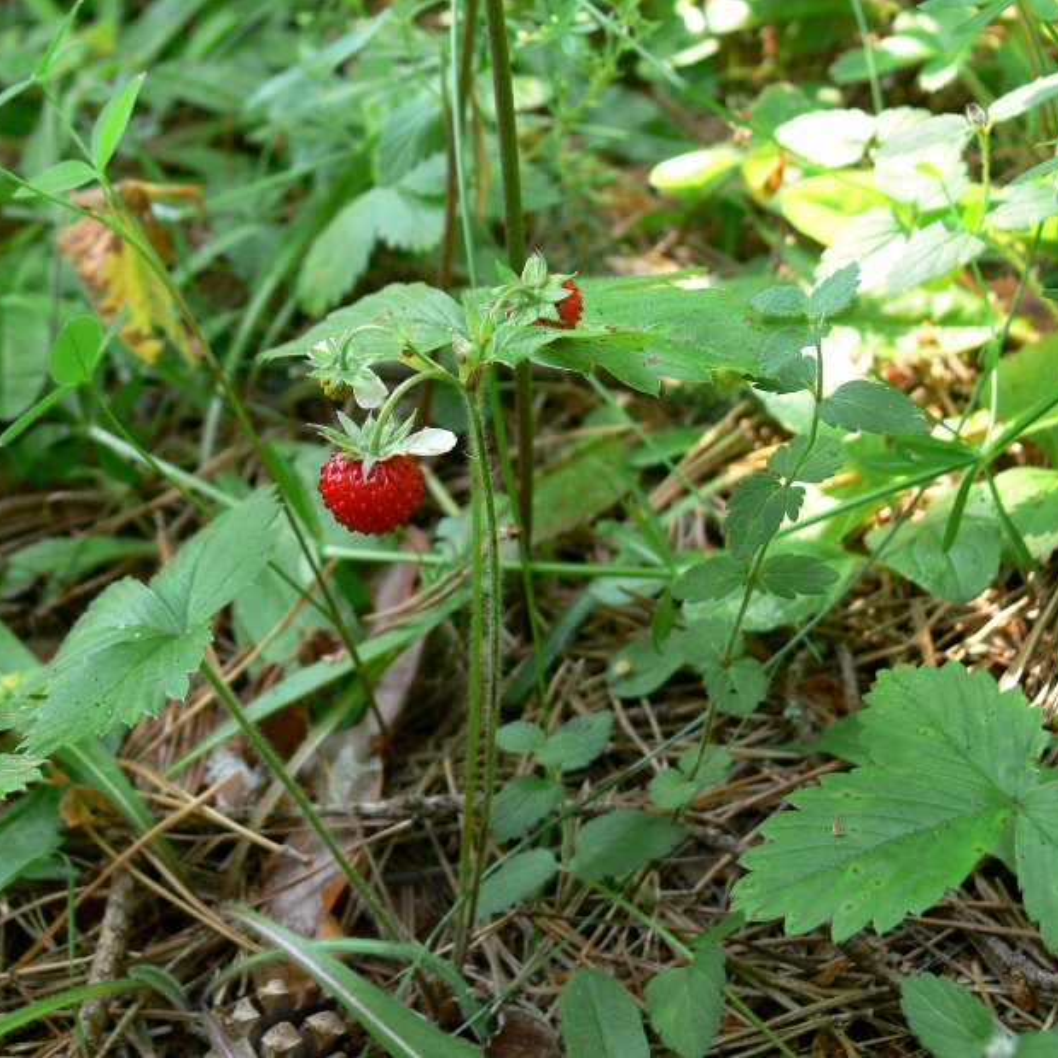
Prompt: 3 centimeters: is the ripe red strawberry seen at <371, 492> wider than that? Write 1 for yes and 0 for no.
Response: 0

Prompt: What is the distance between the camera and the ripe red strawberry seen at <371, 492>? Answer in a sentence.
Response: It's about 18.6 centimeters away.

